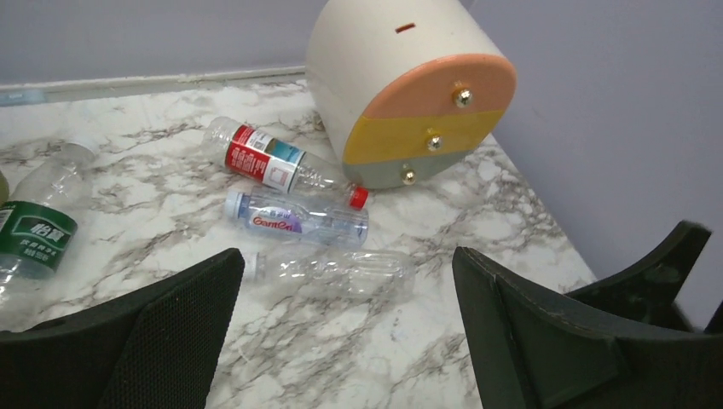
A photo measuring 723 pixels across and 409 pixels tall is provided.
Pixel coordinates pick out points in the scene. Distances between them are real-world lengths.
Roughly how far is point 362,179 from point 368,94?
145mm

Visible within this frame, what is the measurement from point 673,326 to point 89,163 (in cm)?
56.8

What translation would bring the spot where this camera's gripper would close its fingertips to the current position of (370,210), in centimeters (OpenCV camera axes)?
(1.5, -1.7, 40.8)

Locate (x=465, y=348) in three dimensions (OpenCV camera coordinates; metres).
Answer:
(0.133, 0.186, 0.490)

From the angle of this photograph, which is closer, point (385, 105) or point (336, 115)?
point (385, 105)

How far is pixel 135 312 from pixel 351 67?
14.94 inches

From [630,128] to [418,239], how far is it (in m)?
0.380

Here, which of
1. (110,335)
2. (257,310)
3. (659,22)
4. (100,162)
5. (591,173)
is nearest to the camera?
(110,335)

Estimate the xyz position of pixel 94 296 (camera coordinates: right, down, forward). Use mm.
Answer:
(-286, 92, 387)

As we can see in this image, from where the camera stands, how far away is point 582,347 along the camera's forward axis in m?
0.064

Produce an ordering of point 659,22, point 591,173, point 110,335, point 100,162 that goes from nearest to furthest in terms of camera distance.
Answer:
1. point 110,335
2. point 100,162
3. point 659,22
4. point 591,173

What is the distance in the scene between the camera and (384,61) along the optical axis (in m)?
0.383

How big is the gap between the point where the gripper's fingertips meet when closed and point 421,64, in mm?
280

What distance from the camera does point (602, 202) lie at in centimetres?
63.8

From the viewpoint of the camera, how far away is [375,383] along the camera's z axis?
432 millimetres

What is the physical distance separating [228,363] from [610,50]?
69.7cm

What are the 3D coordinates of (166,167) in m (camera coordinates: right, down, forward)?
(-0.262, -0.055, 0.487)

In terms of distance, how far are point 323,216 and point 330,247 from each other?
0.054 meters

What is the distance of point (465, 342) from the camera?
1.623 feet

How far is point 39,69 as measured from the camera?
1.574ft

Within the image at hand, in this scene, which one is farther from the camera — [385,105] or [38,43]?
[38,43]

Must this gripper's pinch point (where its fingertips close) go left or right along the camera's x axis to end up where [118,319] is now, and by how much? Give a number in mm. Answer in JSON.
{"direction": "left", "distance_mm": 45}

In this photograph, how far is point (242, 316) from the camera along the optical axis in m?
0.423

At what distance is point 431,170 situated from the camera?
55.8cm

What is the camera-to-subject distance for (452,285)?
0.535 meters

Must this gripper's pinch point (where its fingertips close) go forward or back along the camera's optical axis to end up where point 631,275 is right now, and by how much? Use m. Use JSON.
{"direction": "forward", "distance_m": 0.076}
